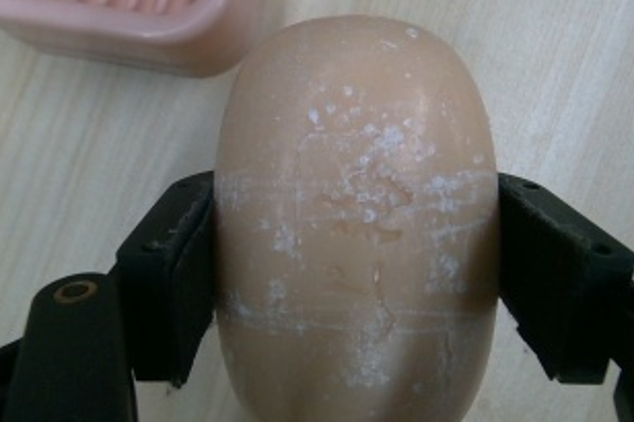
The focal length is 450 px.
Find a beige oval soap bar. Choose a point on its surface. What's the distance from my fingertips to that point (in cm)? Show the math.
Where the fingertips would meet: pixel (353, 200), depth ≈ 11.2 cm
Beige oval soap bar: pixel (357, 178), depth ≈ 7.4 cm
Ahead = object depth - fingertip depth = 7.4 - 11.2 = -3.8 cm
Right of the fingertips ≈ -0.3 cm
Down from the fingertips ≈ -0.6 cm
Distance = √(ahead² + right² + down²) = √((-3.8)² + (-0.3)² + (-0.6)²) = 3.9 cm
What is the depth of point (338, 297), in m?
0.074
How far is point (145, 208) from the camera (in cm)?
14.6
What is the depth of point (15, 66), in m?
0.147
